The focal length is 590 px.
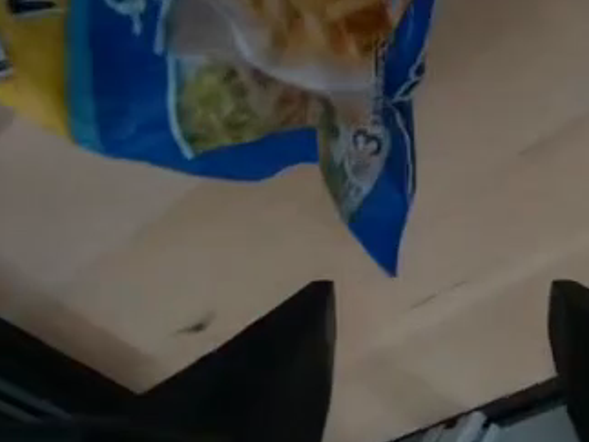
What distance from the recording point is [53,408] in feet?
0.798

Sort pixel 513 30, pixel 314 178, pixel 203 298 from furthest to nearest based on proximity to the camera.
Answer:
1. pixel 203 298
2. pixel 314 178
3. pixel 513 30

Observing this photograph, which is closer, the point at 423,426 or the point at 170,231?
the point at 170,231

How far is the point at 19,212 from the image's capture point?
195 millimetres

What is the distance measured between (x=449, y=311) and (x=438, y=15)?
107mm

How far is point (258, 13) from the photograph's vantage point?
8.6cm

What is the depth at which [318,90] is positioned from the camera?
92 mm

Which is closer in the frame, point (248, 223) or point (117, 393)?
point (248, 223)

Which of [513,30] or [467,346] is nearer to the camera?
[513,30]

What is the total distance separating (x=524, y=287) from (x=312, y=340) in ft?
0.427

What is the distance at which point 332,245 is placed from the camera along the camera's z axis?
7.44 inches

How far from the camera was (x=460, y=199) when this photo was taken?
172 millimetres

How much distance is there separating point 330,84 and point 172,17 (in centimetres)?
2.5

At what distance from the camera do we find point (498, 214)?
0.569 ft

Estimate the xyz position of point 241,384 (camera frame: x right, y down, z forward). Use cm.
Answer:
(-0.6, 1.8, 6.8)

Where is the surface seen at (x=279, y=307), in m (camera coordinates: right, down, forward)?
(-0.002, 0.013, 0.092)

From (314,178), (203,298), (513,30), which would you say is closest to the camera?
(513,30)

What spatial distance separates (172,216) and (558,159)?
11.7cm

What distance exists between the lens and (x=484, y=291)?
0.195 meters

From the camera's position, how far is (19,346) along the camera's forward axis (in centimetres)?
23.5

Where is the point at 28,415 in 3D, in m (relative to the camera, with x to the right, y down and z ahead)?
(-0.099, 0.074, 0.245)

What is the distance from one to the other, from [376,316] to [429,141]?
0.248 ft
